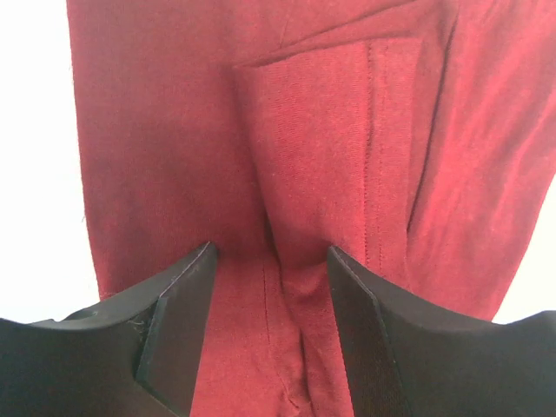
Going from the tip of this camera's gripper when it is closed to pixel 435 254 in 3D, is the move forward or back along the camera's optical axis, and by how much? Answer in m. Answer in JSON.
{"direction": "forward", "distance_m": 0.035}

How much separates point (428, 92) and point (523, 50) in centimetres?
5.2

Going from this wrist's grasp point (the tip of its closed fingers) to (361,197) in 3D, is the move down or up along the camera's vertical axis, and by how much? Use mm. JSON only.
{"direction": "up", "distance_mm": 24}

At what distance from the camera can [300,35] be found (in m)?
0.128

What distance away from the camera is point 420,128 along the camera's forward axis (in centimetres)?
15.5

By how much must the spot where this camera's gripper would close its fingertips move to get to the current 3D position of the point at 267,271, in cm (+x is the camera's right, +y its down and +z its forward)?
(-0.1, 1.0, 0.9)

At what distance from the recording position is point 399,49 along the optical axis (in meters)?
0.137

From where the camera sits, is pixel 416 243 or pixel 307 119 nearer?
pixel 307 119

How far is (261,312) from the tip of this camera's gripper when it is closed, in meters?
0.035

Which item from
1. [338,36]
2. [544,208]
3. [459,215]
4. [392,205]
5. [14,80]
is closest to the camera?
[14,80]

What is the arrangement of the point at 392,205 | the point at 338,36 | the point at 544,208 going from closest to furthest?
the point at 338,36 < the point at 392,205 < the point at 544,208

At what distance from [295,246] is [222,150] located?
0.051 m

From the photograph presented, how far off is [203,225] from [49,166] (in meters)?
0.060

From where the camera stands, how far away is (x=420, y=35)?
0.141 m

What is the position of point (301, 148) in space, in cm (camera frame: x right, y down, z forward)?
(1.2, -2.5, 13.3)

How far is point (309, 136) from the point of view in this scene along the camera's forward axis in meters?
0.133

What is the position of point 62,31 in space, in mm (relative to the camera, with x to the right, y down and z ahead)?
(-68, -58, 109)

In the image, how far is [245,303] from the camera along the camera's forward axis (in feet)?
0.532

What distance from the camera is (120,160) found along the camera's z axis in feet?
0.414

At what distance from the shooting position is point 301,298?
0.517 ft

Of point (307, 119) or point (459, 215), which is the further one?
point (459, 215)

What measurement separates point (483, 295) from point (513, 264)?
26 mm

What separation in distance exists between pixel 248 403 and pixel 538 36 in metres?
0.229

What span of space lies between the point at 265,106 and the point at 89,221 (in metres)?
0.081

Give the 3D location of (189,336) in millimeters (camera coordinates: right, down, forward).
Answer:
(-26, 40, 109)

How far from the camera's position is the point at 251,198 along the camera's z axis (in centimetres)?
14.4
